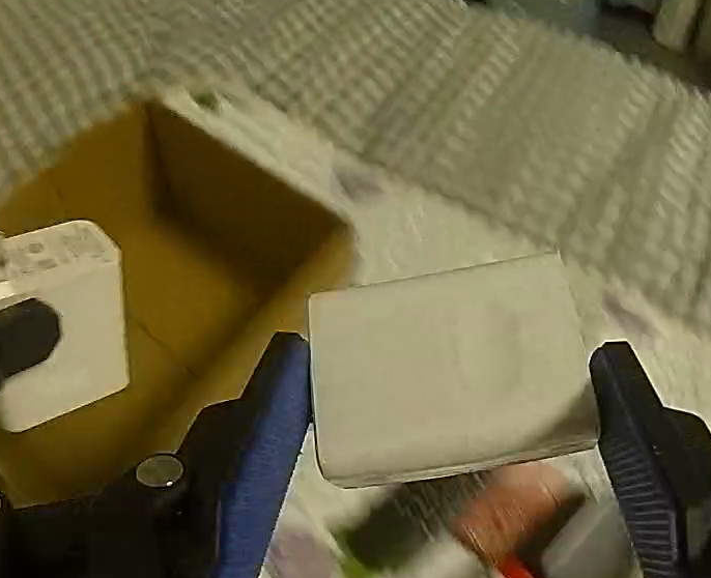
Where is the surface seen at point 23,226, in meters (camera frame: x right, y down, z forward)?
(-0.212, -0.031, 0.367)

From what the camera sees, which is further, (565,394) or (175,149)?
(175,149)

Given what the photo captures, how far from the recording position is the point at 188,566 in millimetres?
74

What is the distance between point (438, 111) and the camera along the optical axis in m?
0.526

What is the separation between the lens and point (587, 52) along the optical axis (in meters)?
0.568

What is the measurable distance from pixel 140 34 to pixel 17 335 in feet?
1.648

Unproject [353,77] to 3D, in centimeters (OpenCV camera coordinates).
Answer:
(-0.4, -19.0, 55.7)

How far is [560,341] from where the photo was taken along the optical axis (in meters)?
0.113

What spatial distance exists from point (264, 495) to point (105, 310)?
13.0cm

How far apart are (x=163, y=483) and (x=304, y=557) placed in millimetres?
288

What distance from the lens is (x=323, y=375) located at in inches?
4.73

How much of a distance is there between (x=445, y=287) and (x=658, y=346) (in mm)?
330

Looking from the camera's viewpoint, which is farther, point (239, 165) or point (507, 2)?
point (507, 2)

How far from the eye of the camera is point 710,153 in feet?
1.596

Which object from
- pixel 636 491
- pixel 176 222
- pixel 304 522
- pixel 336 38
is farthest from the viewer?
pixel 336 38

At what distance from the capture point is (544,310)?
11.6cm

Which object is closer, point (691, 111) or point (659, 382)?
point (659, 382)

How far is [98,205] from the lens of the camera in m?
0.416

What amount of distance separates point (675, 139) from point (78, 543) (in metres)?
0.545

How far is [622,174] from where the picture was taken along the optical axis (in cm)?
47.2

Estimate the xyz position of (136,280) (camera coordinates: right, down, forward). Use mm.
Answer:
(-157, -2, 441)

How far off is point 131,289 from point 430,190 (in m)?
0.232

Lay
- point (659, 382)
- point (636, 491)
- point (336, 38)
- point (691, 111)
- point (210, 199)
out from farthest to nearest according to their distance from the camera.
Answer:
point (336, 38), point (691, 111), point (210, 199), point (659, 382), point (636, 491)
